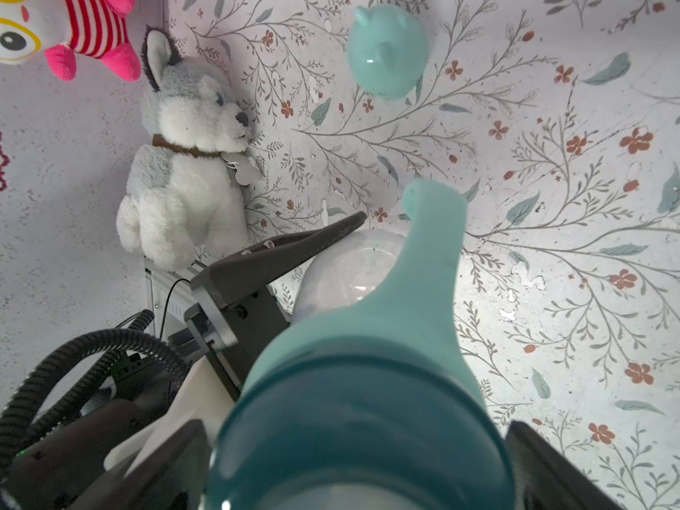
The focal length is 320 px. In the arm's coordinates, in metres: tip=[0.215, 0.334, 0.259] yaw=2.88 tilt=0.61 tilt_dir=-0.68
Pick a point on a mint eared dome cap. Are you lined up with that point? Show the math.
Mint eared dome cap: pixel (387, 50)
Going straight down, the gripper lands at: (502, 263)
Gap right in the picture ≈ -0.093 m
Gap up in the picture ≈ 0.165 m
Picture right, in the arm's axes = (cos(yaw), sin(yaw)) = (cos(2.88), sin(2.88)) = (-0.966, 0.259)
Picture up, in the arm's axes = (-sin(yaw), cos(yaw)) = (-0.259, -0.966)
Move = gap right × picture right + gap up × picture up = -0.093 × (-0.966, 0.259) + 0.165 × (-0.259, -0.966) = (0.047, -0.183) m
Goal = tip + move = (0.215, 0.334) + (0.047, -0.183) = (0.262, 0.151) m
Length of the move = √(0.047² + (-0.183)²) = 0.189 m
Lined up (within 0.02 m)? 0.189 ≥ 0.02, so no
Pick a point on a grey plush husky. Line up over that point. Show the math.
Grey plush husky: pixel (187, 166)
Going straight down, the gripper lands at: (502, 263)
Gap right in the picture ≈ -0.327 m
Gap up in the picture ≈ 0.082 m
Picture right, in the arm's axes = (cos(yaw), sin(yaw)) = (cos(2.88), sin(2.88)) = (-0.966, 0.259)
Picture up, in the arm's axes = (-sin(yaw), cos(yaw)) = (-0.259, -0.966)
Move = gap right × picture right + gap up × picture up = -0.327 × (-0.966, 0.259) + 0.082 × (-0.259, -0.966) = (0.295, -0.164) m
Goal = tip + move = (0.215, 0.334) + (0.295, -0.164) = (0.510, 0.170) m
Length of the move = √(0.295² + (-0.164)²) = 0.338 m
Lined up to begin with (within 0.02 m)? 0.338 ≥ 0.02, so no
